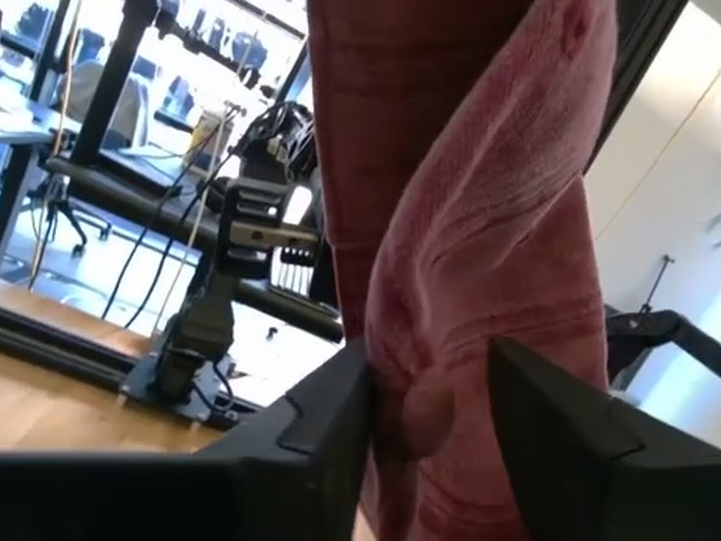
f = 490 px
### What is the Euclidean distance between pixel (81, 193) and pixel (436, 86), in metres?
1.153 metres

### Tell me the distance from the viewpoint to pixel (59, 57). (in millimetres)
2946 millimetres

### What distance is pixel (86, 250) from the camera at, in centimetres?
274.7 centimetres

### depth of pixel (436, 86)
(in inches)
4.6 inches

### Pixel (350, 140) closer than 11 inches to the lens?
yes

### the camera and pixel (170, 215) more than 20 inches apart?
yes

